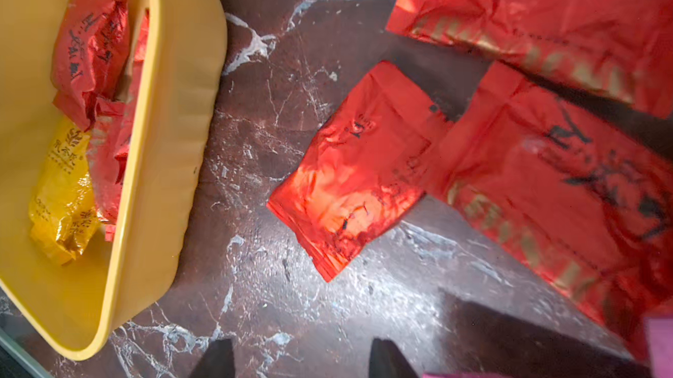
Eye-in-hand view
If the camera image is displayed rotated a half-turn, which side, left or right, would the yellow sachet at [61, 205] be on relative to the red sachet at [351, 190]? Format: JSON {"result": "right"}
To reach the yellow sachet at [61, 205] from the image centre, should the gripper move away from or towards the image's right edge? Format: JSON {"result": "away from"}
To move the red tea bag at [92, 39] farther from the middle of the picture, which way would it have to go, left or right? Format: JSON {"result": "left"}
If depth keying removed only the more distant of the yellow sachet at [61, 205] and the red sachet at [351, 190], would the red sachet at [351, 190] disappear from the picture? Format: JSON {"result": "no"}
